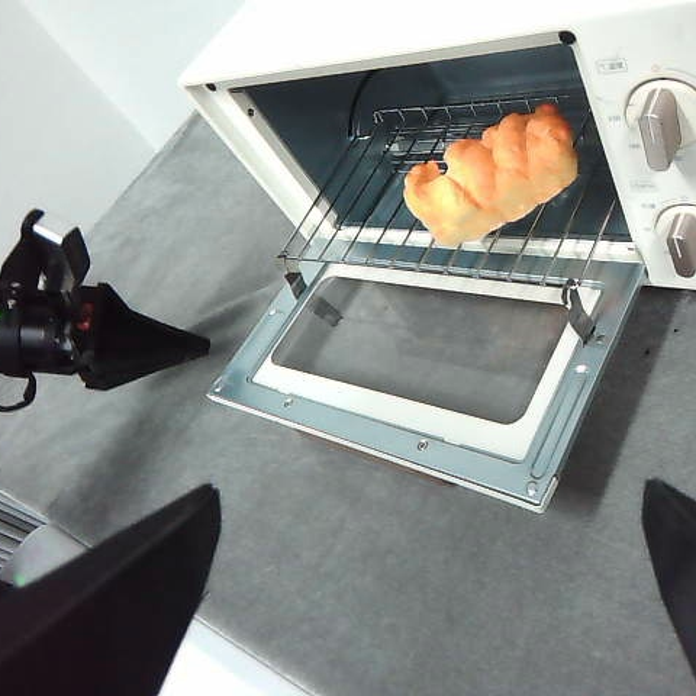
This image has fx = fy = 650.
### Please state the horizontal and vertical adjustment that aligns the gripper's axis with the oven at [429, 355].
The sideways and vertical offset from the gripper's axis to the oven at [429, 355] is 1 millimetre to the left and 111 millimetres down.

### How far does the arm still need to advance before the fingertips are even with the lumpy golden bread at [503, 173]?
About 288 millimetres, forward only.

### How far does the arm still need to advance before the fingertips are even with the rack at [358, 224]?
About 441 millimetres, forward only.

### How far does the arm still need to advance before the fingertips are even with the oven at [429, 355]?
About 347 millimetres, forward only.

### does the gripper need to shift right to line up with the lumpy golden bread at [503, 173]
Yes.

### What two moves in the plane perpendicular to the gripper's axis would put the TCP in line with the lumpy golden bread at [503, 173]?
You'd move 42 millimetres to the right and 28 millimetres up.

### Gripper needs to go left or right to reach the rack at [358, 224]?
Hmm, left.

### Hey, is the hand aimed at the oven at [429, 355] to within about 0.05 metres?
No.

